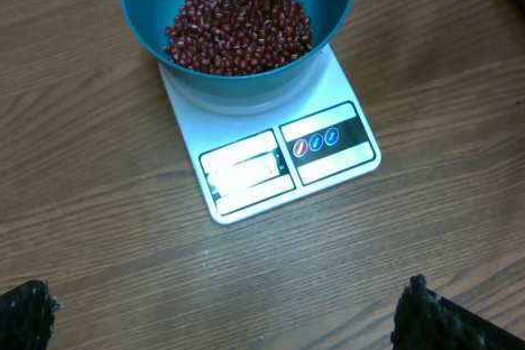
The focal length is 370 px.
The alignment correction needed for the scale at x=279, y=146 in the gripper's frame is 0.042 m right and 0.043 m down.
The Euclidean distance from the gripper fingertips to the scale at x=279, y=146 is 0.224 m.
